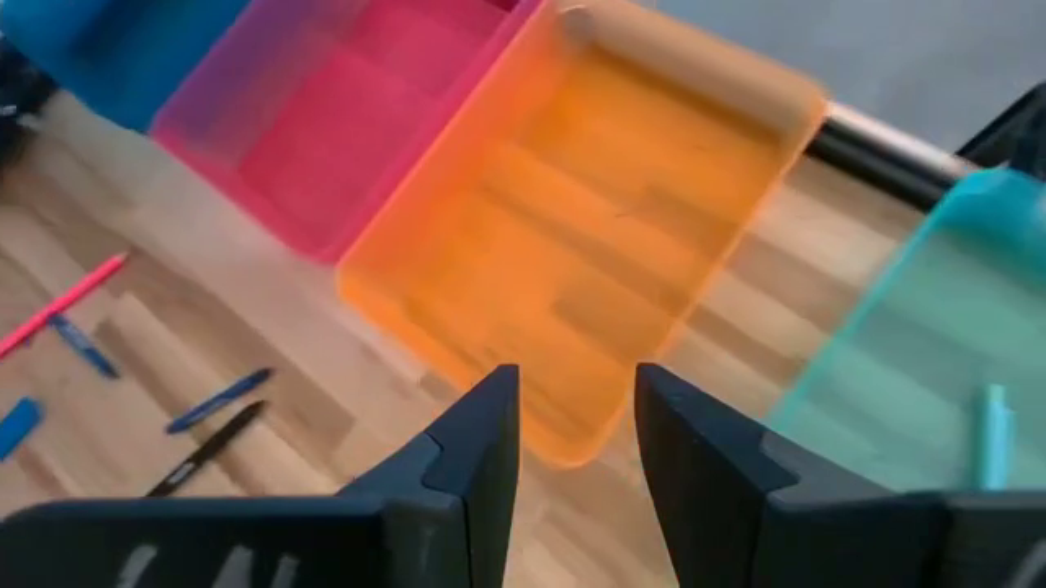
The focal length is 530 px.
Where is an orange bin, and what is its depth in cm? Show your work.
Pixel: (540, 252)
Edges: (451, 379), (715, 39)
Span in the image = √((715 − 451)² + (379 − 39)²) = 430 px
Actual span ≈ 27.3 cm
Depth = focal length × actual span ÷ span in the image = 530 × 27.3 ÷ 430 = 33.6 cm
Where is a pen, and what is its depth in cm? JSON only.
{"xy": [71, 334], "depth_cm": 42.7}
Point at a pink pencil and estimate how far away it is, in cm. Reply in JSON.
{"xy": [103, 271], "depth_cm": 43.6}
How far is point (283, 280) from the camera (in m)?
0.404
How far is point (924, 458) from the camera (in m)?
0.296
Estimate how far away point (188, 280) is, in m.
0.421
